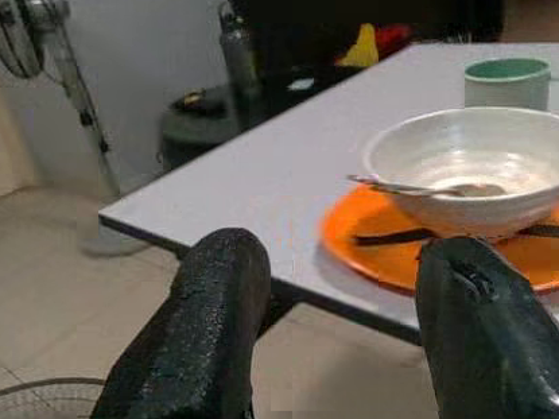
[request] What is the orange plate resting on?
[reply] The orange plate is on the table.
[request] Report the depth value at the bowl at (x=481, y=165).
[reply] ~45.2 cm.
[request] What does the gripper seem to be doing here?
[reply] Possibly reaching for tableware.
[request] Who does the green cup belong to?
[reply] Can't tell from the photo.
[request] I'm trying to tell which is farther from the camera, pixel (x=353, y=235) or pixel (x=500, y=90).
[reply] Pixel (x=500, y=90).
